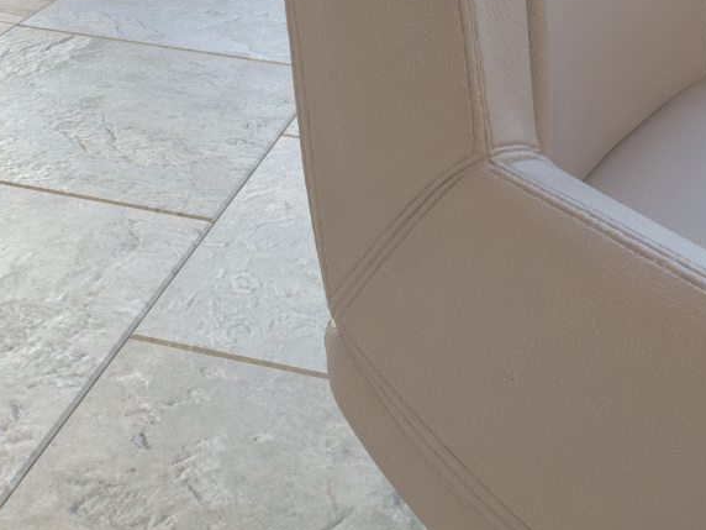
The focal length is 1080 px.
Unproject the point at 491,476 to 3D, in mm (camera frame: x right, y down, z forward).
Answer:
(86, 130, 663)

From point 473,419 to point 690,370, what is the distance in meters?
0.16

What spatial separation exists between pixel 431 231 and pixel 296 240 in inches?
38.2

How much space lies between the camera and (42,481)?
1135 millimetres

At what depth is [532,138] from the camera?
2.49ft

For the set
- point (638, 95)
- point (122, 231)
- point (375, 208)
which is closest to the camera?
point (375, 208)

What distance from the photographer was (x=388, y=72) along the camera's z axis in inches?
27.5

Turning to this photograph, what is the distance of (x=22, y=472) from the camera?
1150 mm

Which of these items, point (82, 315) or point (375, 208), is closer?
point (375, 208)

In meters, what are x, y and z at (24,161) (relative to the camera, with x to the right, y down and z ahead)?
(-0.55, -0.17, 1.83)

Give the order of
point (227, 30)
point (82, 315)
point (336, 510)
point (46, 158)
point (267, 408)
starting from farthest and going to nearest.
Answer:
1. point (227, 30)
2. point (46, 158)
3. point (82, 315)
4. point (267, 408)
5. point (336, 510)

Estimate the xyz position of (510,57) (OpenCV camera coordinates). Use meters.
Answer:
(0.10, -0.13, 0.73)

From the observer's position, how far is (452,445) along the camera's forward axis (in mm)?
688

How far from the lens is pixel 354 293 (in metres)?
0.76

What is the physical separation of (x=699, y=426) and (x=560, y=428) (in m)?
0.09

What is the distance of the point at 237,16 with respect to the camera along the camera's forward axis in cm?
256

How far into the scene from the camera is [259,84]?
7.23 ft

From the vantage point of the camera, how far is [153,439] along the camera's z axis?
1.21 m

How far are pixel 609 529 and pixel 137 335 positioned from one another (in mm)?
910

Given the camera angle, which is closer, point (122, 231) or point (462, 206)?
point (462, 206)

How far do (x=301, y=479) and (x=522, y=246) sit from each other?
61 centimetres

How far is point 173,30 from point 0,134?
2.10 ft

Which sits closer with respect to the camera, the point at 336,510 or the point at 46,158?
the point at 336,510
